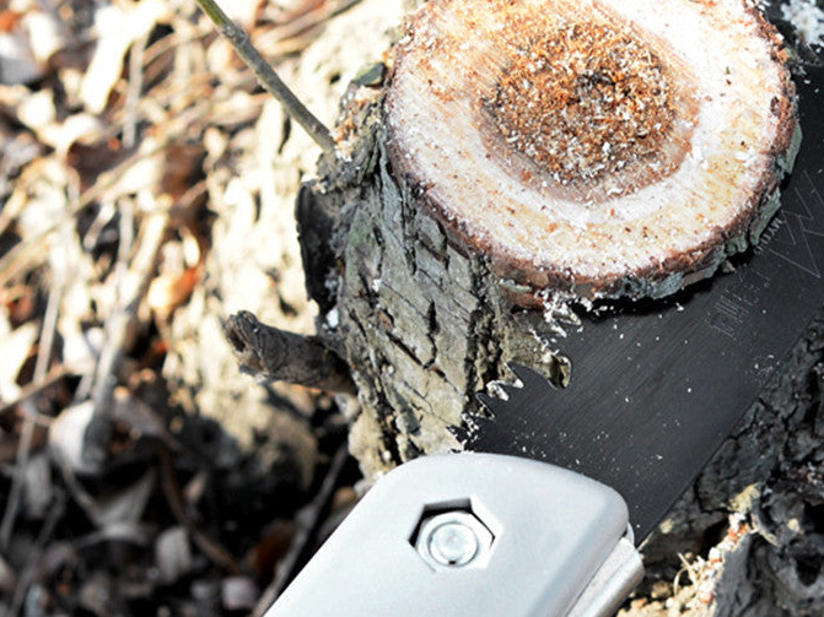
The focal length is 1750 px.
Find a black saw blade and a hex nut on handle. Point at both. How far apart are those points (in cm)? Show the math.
Black saw blade: pixel (808, 243), depth ≈ 36.5 cm
Hex nut on handle: pixel (452, 539), depth ≈ 33.8 cm
Gap in the image plane ≈ 9.1 cm
Depth gap = 36.5 - 33.8 = 2.7 cm
Straight-line distance = sqrt(gap in the image plane^2 + depth gap^2) = sqrt(9.1^2 + 2.7^2) = 9.5 cm
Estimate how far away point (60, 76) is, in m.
0.547
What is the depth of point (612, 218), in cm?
34.8
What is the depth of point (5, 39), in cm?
54.7
